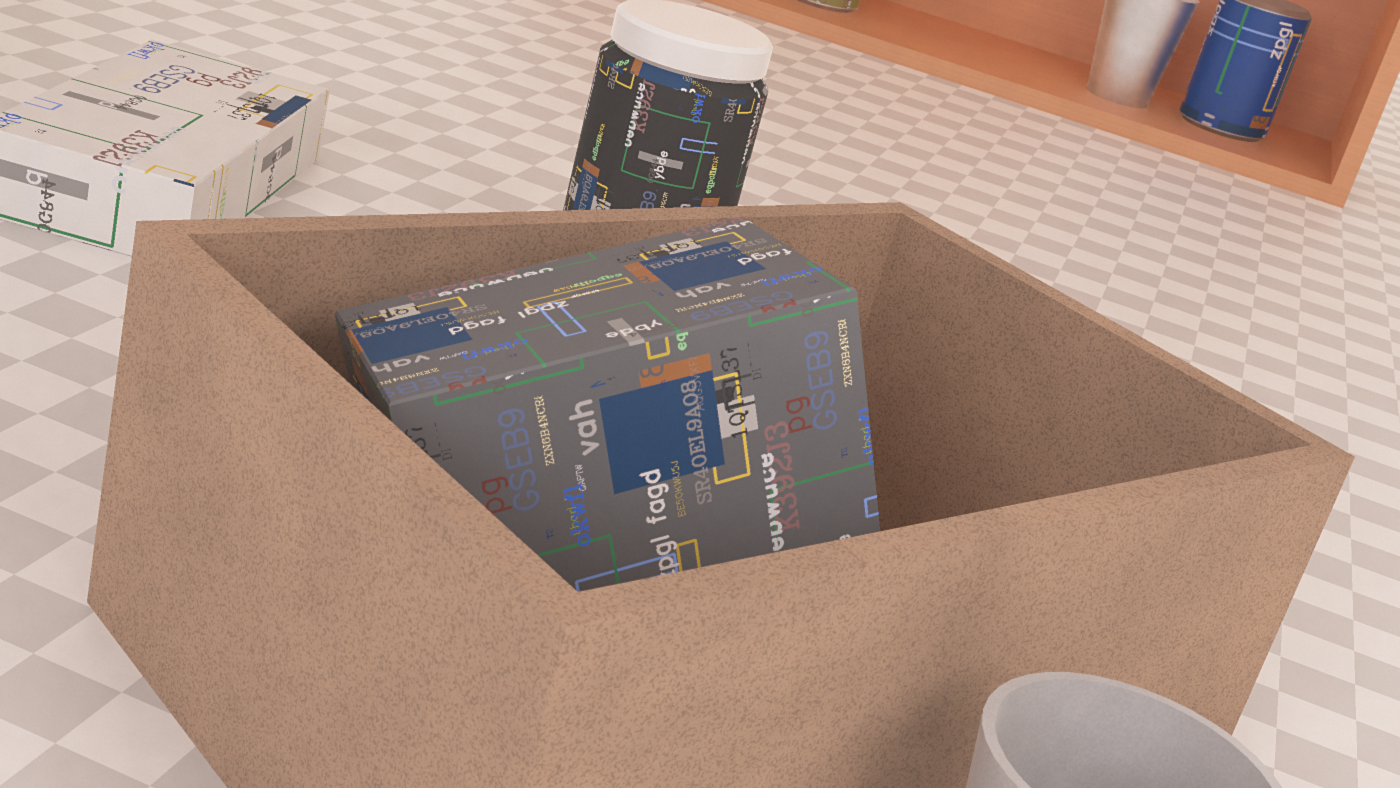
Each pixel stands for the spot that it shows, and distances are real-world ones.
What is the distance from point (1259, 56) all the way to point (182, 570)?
3.852 ft

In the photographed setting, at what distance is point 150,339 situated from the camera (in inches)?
18.78

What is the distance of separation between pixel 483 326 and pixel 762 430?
0.08m

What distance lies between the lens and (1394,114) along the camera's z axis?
1.87 m

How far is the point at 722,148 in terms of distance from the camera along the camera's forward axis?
2.410 feet

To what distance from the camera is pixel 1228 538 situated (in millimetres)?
517

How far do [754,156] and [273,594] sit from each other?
2.398 ft

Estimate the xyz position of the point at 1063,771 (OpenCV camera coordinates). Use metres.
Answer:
(0.091, 0.094, 0.449)

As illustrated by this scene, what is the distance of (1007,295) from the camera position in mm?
628

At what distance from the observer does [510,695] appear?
365 mm

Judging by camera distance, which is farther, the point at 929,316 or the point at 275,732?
the point at 929,316

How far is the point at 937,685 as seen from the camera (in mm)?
450

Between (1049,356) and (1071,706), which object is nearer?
(1071,706)

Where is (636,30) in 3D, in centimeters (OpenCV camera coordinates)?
(-2.5, -14.5, 72.1)

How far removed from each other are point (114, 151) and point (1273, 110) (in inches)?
40.33

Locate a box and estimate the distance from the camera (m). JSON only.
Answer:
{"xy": [637, 400], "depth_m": 0.451}

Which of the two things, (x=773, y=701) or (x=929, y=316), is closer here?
(x=773, y=701)

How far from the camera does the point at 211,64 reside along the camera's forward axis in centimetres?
89.1
